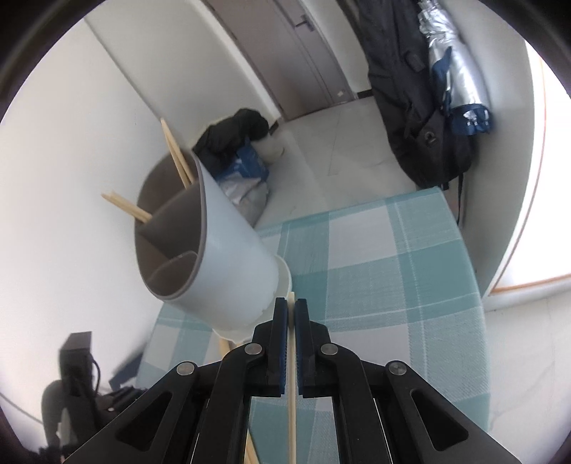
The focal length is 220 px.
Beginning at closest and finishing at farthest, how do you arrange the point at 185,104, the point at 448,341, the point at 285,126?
the point at 448,341, the point at 185,104, the point at 285,126

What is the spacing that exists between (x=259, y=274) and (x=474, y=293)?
0.188m

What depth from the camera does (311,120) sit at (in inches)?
75.55

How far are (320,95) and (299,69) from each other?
0.373m

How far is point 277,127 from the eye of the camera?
2.229 m

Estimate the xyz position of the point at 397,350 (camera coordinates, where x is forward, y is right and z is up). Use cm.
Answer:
(14.3, 8.2, -8.0)

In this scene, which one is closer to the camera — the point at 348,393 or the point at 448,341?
the point at 348,393

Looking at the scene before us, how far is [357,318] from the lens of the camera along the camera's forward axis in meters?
0.179

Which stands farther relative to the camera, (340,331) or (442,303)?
(340,331)

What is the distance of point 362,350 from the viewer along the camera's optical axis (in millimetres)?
158

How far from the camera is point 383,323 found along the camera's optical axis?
164 mm

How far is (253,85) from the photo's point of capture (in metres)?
1.887

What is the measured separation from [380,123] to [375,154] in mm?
454

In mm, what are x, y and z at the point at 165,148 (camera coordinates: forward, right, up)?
(1023, -724, 574)

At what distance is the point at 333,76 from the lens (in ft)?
5.620

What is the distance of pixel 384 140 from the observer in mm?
1111

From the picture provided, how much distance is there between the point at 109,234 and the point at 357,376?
111.1 cm
